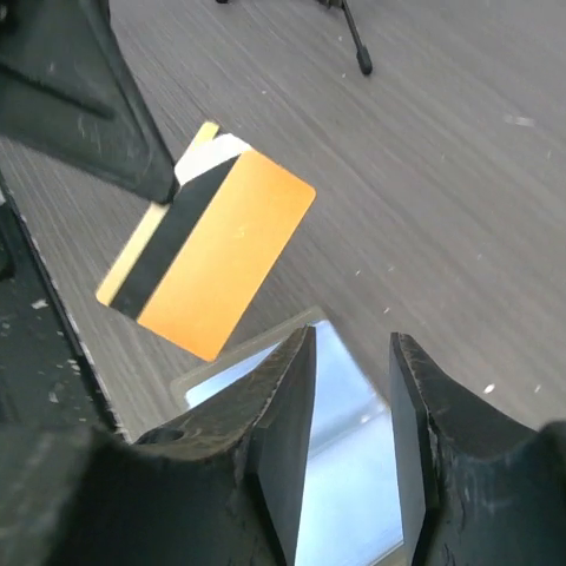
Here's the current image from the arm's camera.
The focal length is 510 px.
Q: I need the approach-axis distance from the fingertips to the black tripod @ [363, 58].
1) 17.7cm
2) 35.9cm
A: 2
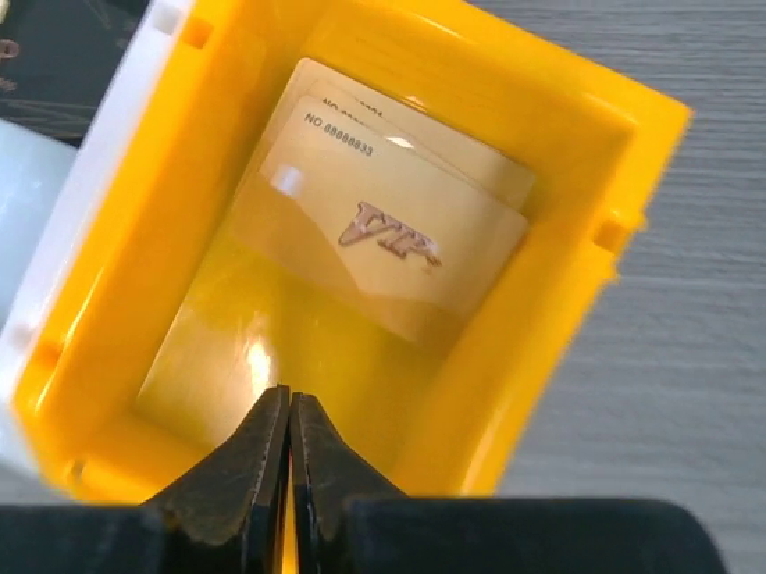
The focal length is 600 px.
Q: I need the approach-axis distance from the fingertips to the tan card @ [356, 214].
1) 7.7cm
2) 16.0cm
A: 1
